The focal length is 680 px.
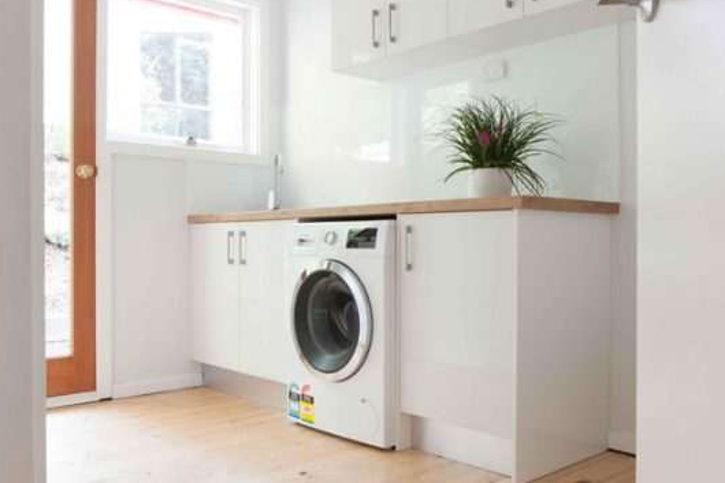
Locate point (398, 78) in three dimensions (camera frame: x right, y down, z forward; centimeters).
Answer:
(18, -80, 334)

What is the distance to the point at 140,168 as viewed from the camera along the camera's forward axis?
3519 millimetres

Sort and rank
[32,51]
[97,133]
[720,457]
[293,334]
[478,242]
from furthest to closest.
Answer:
1. [97,133]
2. [293,334]
3. [478,242]
4. [720,457]
5. [32,51]

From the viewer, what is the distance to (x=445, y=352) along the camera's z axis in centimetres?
229

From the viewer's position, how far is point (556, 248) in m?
2.24

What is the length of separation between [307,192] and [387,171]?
0.67 meters

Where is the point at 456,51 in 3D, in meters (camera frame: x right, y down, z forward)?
(0.40, -0.81, 2.89)

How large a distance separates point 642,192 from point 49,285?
3.18m

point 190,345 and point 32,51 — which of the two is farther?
point 190,345

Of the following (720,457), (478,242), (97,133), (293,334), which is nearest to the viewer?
(720,457)

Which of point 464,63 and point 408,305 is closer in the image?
point 408,305

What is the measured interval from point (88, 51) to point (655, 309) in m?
3.34

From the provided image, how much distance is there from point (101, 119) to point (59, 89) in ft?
0.76

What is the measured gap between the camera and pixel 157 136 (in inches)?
146

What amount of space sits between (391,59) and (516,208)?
1.22 metres

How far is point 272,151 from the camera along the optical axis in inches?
159

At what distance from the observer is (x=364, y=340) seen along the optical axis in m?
2.48

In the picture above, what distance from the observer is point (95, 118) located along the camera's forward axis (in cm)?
337

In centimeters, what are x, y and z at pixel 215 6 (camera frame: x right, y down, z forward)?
(-83, -133, 387)

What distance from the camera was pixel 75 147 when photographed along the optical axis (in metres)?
3.32

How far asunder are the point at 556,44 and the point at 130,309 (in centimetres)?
238

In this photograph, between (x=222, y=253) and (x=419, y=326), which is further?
(x=222, y=253)

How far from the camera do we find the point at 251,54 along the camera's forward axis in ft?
13.2
